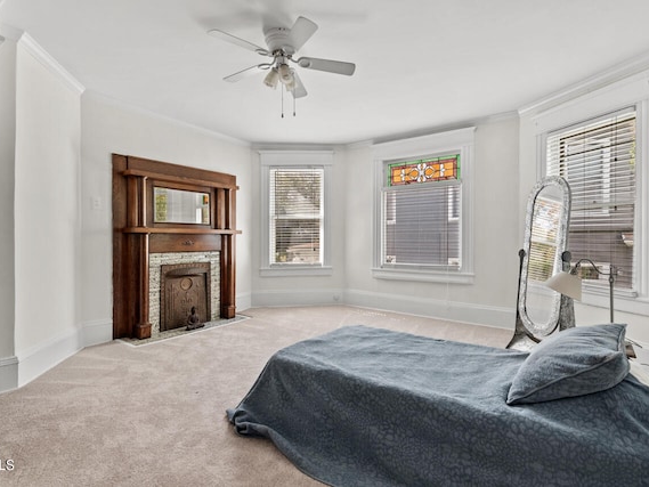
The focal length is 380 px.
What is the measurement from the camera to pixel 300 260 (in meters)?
5.85

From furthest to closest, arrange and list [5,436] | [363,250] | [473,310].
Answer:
1. [363,250]
2. [473,310]
3. [5,436]

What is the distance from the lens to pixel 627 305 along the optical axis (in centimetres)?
309

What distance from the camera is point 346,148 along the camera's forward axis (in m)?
5.83

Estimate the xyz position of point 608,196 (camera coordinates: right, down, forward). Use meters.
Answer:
(2.53, -0.42, 3.29)

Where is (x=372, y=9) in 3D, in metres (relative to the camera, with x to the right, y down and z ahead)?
(0.31, -1.49, 2.43)

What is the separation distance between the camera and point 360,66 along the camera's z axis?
10.5ft

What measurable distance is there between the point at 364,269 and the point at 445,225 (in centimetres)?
140

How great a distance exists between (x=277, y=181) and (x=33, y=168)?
314 cm

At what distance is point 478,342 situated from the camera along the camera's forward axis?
3829 millimetres

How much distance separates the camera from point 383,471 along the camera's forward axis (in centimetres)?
169

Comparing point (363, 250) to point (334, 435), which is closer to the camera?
point (334, 435)

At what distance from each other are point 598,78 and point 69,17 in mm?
4179

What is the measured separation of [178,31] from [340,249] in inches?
148

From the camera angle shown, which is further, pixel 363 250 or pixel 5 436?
pixel 363 250

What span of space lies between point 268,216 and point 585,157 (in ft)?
13.2

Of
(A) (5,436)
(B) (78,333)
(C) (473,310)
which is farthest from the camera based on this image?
(C) (473,310)

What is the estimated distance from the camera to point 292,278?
5.84 meters

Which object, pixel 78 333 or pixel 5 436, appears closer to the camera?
pixel 5 436

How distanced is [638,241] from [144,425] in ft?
12.7

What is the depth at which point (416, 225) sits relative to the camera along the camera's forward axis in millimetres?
5172

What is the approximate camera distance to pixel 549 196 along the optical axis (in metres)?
3.48

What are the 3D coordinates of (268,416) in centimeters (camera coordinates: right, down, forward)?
(-31, 97, 215)
